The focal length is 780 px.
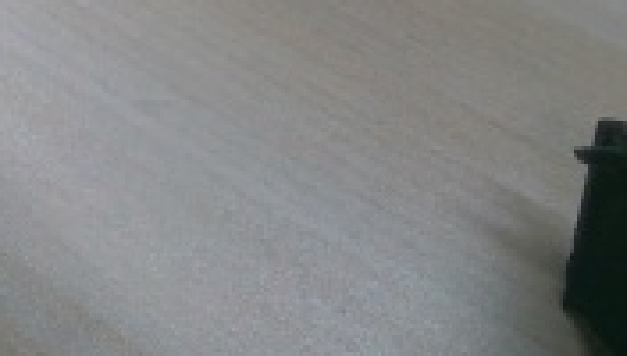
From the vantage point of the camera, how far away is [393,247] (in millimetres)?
109

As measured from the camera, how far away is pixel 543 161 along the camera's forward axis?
0.118 m

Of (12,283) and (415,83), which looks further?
(415,83)

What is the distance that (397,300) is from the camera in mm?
107

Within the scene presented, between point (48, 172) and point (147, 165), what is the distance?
0.55 inches

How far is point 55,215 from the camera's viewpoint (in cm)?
10.2

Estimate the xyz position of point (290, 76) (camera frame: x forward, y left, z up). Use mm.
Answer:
(117, 4, 15)

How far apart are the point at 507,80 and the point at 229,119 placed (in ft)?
0.139

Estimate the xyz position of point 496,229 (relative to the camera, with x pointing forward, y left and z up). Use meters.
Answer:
(0.113, -0.024, -0.007)

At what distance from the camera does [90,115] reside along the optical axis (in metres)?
0.108

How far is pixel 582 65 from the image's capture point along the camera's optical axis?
12.6 cm

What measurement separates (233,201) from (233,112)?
0.014 meters

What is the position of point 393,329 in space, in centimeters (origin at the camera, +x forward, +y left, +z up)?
(10.5, -0.9, -1.9)

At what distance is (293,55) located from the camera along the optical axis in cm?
11.8

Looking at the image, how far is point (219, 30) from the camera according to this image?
11.7 centimetres

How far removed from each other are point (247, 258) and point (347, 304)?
0.046 feet

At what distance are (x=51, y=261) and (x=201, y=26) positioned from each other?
0.139 feet

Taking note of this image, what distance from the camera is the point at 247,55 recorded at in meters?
0.117

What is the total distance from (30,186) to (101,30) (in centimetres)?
2.7
